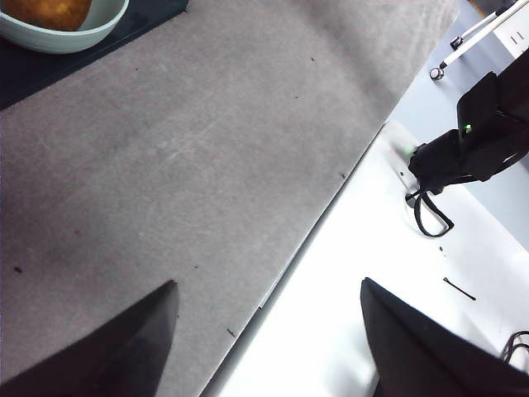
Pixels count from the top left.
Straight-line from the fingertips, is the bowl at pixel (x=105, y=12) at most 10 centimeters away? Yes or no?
no
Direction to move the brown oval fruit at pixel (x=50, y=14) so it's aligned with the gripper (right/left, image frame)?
right
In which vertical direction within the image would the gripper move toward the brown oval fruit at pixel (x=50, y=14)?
up
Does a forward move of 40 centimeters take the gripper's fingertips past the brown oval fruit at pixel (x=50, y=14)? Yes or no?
yes
